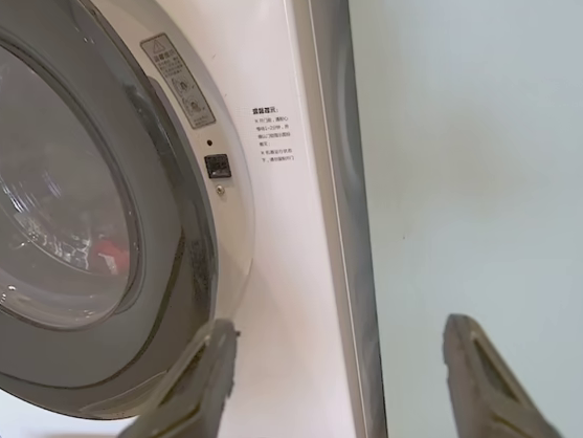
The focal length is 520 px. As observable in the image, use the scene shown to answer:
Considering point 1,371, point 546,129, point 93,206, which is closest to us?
point 546,129

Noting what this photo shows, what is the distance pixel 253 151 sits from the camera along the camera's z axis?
0.451 metres

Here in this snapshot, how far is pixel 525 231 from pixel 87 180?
1.391 ft

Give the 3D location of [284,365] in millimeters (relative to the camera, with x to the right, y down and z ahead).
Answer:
(-7, 161, 552)

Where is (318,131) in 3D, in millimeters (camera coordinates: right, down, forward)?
(24, -73, 437)

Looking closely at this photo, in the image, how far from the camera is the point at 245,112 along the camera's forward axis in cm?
43.9

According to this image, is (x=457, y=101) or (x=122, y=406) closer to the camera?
(x=457, y=101)

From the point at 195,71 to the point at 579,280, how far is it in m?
0.386

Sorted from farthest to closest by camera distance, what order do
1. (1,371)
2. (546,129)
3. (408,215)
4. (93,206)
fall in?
(1,371) > (93,206) > (408,215) > (546,129)

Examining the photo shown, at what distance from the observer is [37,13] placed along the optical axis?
41.8cm

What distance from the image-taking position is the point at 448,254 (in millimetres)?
458

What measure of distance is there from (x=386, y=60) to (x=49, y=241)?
16.44 inches

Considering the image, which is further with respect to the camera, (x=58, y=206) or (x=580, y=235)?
(x=58, y=206)

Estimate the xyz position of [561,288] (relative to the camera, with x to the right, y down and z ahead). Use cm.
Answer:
(24.9, 6.5, 44.8)

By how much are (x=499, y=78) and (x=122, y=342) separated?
0.440m

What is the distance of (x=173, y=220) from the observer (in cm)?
47.1

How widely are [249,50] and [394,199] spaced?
17.2 centimetres

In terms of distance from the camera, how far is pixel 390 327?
50.5 centimetres

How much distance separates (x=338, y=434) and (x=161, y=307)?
0.255m

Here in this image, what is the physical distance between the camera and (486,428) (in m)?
0.075

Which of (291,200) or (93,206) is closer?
(291,200)

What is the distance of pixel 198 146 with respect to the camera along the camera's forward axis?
1.584ft

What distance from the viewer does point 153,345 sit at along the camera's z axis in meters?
0.528
